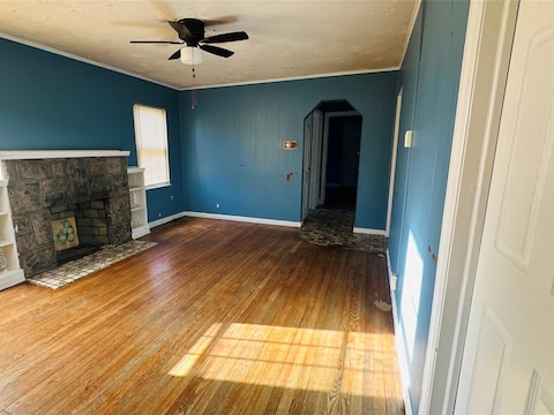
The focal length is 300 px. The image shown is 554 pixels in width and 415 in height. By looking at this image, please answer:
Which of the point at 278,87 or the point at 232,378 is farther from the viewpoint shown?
the point at 278,87

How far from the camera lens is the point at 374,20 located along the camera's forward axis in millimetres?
2895

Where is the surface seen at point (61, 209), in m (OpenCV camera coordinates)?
(-3.05, 0.03, 3.87)

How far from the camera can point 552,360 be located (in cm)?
78

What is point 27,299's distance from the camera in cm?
266

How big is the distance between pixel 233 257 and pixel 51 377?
2.41 metres

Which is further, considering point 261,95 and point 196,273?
point 261,95

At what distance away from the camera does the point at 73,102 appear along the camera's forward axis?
3620 mm

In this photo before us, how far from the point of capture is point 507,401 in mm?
967

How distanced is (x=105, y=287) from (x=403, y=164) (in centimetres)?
334

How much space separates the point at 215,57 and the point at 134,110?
72.5 inches

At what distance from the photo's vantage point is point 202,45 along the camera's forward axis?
9.81ft

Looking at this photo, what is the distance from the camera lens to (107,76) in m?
4.10

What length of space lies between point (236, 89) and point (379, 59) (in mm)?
2497

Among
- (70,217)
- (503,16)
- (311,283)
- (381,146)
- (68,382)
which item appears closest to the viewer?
(503,16)

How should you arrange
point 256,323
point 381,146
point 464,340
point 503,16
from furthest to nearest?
point 381,146 → point 256,323 → point 464,340 → point 503,16

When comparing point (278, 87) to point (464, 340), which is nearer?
point (464, 340)

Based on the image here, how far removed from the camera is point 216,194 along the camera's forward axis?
604 centimetres

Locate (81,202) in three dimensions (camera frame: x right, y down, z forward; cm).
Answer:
(-276, -7, 389)

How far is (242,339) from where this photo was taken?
232 cm

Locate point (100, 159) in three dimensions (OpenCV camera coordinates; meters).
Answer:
(-2.46, -0.67, 3.88)

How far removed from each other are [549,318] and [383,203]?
14.8ft

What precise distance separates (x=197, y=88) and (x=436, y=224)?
535cm
